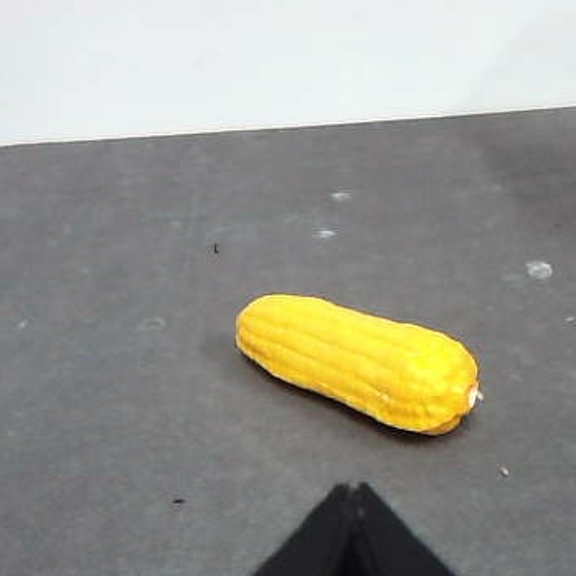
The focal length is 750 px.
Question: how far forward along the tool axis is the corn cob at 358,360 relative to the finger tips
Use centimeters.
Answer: 19.5cm.

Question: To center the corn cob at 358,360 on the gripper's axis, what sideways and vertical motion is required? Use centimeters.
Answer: Right: 0.3cm / down: 4.2cm.

